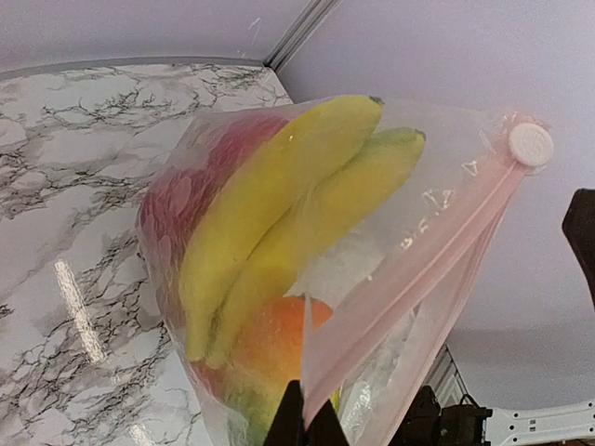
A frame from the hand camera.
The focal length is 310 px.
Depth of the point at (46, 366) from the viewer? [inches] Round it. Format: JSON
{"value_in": 8}

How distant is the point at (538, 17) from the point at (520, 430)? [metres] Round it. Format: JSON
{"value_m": 0.58}

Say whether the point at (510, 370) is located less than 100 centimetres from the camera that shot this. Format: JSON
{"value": true}

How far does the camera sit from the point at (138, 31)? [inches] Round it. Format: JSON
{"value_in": 15}

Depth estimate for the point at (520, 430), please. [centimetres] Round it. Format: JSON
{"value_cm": 28}

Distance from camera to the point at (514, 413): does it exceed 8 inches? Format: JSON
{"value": true}

